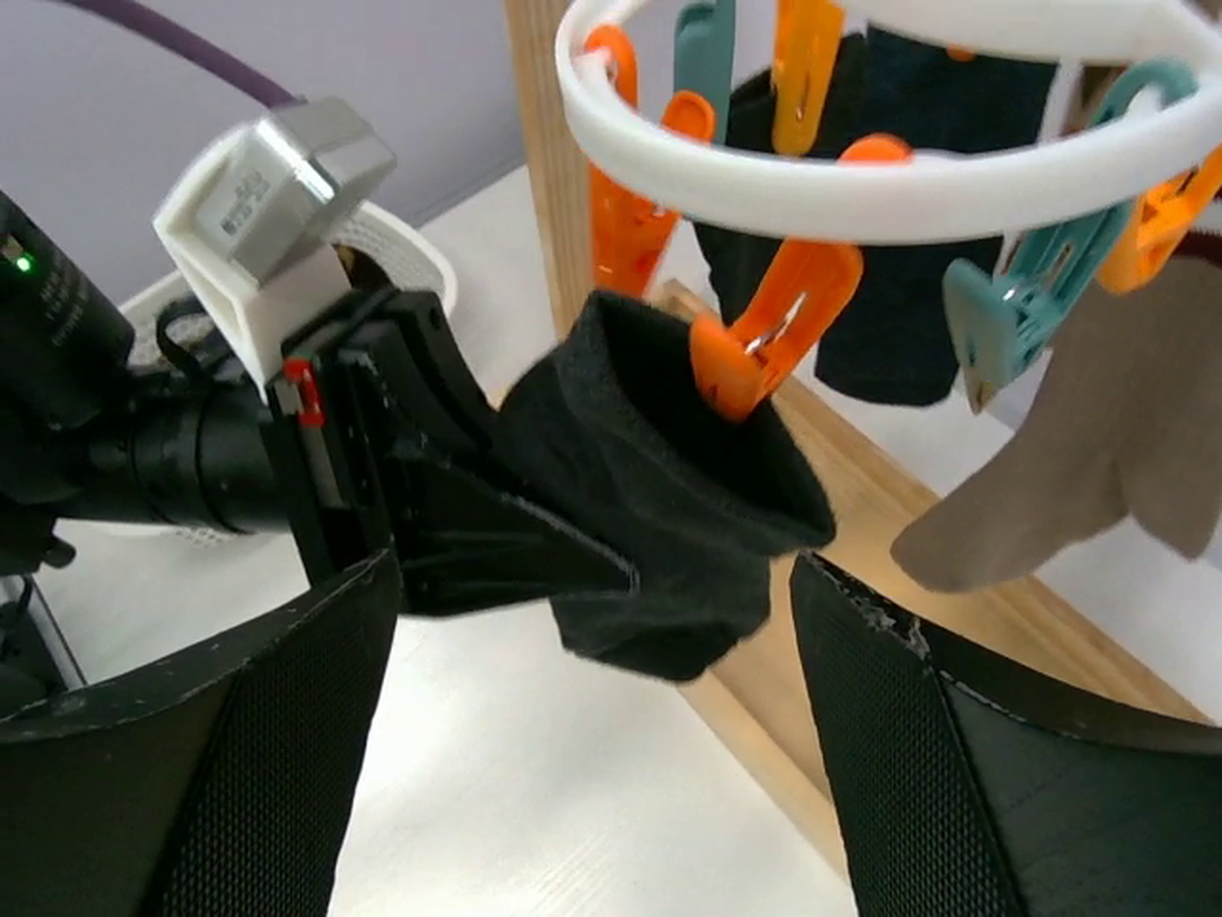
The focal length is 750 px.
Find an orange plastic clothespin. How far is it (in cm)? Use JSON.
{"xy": [804, 37], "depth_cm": 19.8}
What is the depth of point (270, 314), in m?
0.20
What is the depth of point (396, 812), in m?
0.51
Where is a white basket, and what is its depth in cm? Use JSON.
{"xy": [409, 258], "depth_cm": 70.5}
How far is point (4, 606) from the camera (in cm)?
59.1
